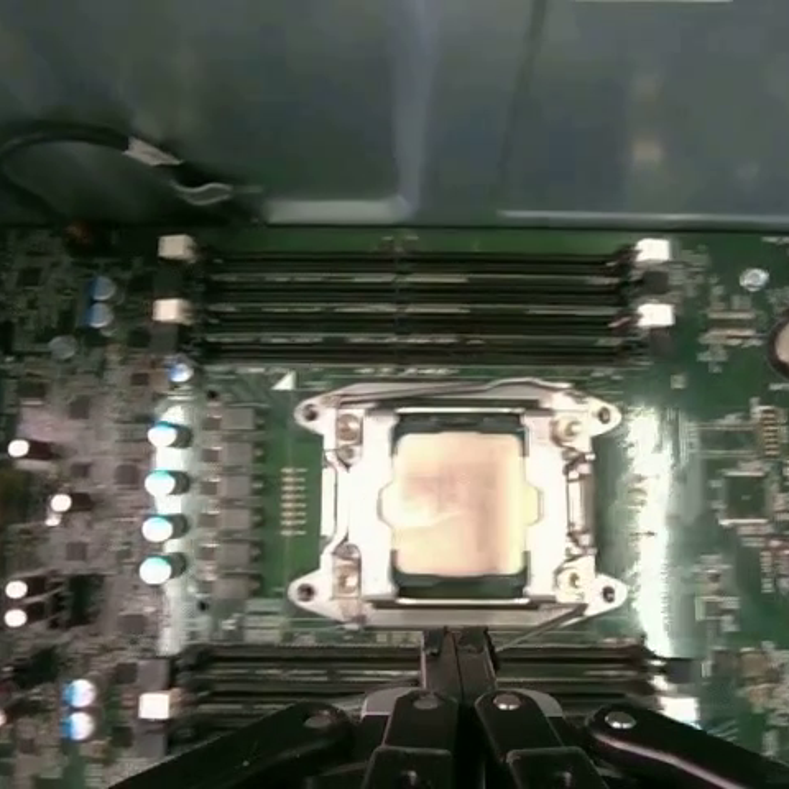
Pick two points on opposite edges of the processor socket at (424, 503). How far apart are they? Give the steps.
Real size ≈ 8.3 cm
Edge pixels: (322, 503), (590, 503)
Apparent size = 590 - 322 = 268 px
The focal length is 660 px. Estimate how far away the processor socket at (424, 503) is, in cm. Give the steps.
Depth = focal length · real size / apparent size = 660 · 8.3 / 268 = 20.4 cm
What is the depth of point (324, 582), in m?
0.200
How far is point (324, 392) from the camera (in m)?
0.211
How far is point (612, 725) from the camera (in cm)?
10.2
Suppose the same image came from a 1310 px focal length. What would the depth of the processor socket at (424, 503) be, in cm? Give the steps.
Depth = focal length · real size / apparent size = 1310 · 8.3 / 268 = 40.6 cm
